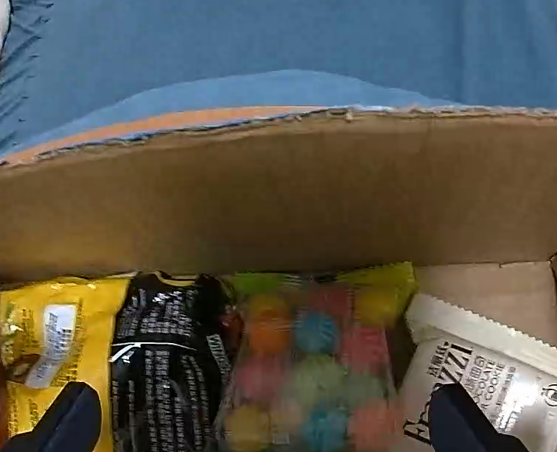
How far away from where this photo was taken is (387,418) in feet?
0.443

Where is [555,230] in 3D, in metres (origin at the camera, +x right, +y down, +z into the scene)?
(0.097, 0.000, 0.138)

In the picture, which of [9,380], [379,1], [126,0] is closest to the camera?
[9,380]

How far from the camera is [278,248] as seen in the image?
16.0 centimetres

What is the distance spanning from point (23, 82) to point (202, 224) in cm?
92.1

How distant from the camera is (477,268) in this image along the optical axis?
175 mm

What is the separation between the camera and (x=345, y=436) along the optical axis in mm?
135

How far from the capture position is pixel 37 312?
0.179 m

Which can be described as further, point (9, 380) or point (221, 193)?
point (9, 380)

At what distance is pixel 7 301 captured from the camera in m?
0.183

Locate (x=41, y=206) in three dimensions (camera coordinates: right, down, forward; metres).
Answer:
(-0.073, -0.007, 0.128)

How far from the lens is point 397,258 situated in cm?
17.0

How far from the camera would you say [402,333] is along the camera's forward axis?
0.159 meters

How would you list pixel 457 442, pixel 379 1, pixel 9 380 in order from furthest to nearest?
pixel 379 1 > pixel 9 380 > pixel 457 442

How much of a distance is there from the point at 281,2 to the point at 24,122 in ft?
1.786

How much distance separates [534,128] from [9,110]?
3.244 ft

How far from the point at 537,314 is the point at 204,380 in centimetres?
13.7

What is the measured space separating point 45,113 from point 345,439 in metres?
0.855

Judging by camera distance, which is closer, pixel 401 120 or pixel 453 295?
pixel 401 120

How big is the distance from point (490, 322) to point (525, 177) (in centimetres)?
6.4

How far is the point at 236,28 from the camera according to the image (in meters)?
0.694

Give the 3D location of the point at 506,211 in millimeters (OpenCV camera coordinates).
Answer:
(69, -5, 126)

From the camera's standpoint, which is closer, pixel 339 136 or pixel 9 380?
pixel 339 136
